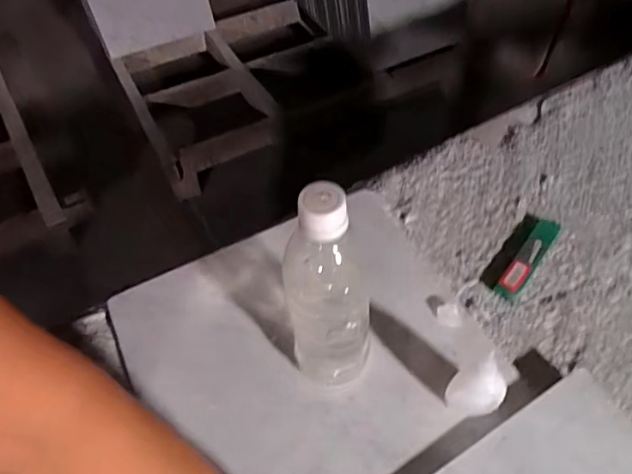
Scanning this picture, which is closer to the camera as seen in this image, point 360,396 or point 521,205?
point 360,396

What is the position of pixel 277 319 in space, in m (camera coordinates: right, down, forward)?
(-0.037, 0.080, 0.518)

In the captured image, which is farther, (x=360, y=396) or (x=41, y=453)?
(x=360, y=396)

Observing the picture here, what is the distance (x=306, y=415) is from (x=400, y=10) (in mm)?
2641

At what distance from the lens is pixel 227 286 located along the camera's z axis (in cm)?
54.7

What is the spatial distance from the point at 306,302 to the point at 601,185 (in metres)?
0.410

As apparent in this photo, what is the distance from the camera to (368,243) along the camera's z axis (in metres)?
0.571

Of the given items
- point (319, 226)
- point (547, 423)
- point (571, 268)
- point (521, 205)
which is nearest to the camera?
point (319, 226)

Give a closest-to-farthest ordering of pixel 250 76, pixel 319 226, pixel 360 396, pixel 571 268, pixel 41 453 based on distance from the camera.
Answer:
pixel 41 453 < pixel 319 226 < pixel 360 396 < pixel 571 268 < pixel 250 76

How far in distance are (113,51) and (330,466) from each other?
6.461 feet

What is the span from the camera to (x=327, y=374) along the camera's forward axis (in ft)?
1.472

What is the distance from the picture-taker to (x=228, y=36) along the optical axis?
7.579ft

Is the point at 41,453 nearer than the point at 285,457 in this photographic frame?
Yes

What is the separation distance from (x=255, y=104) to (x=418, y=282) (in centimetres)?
158.5

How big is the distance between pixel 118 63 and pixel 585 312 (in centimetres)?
197.8

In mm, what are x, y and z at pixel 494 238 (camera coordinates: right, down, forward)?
(195, 1, 573)

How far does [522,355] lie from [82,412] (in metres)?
0.380

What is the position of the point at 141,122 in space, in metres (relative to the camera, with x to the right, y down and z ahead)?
(-0.622, -0.409, 1.918)

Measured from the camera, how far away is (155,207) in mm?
1747

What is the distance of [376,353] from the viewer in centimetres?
47.5

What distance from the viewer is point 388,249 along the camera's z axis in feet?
1.869

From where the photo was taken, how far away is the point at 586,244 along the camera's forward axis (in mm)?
558

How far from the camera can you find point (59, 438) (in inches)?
9.90
